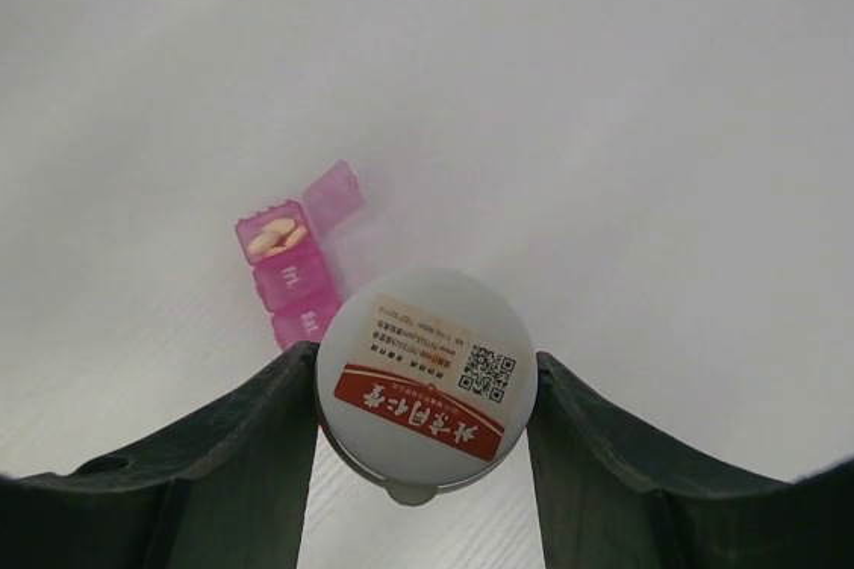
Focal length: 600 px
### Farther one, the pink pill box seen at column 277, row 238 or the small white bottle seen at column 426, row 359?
pink pill box

